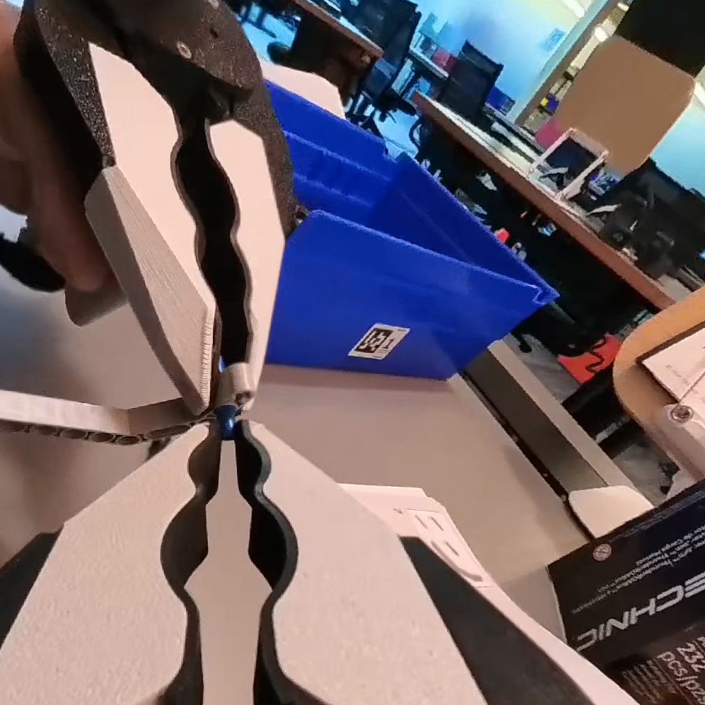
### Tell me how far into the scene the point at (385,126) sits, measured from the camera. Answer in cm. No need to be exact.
The point at (385,126) sits about 526 cm away.

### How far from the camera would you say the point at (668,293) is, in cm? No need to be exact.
It's about 173 cm away.

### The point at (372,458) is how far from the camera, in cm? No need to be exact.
Its depth is about 36 cm.

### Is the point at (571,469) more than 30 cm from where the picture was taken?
Yes.

